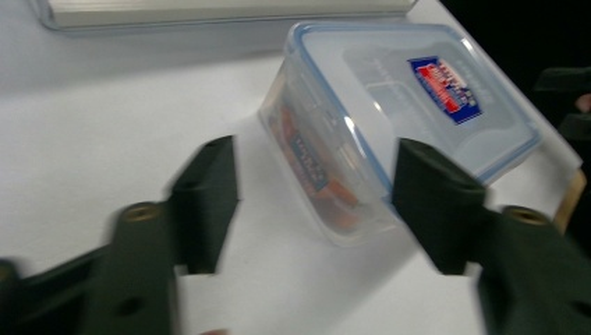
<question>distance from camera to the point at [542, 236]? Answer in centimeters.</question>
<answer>6.7 cm</answer>
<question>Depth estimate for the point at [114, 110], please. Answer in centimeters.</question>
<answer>16.4 cm</answer>
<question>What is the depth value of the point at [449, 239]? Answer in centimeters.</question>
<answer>8.1 cm</answer>
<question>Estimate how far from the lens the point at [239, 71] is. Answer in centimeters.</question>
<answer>22.0 cm</answer>
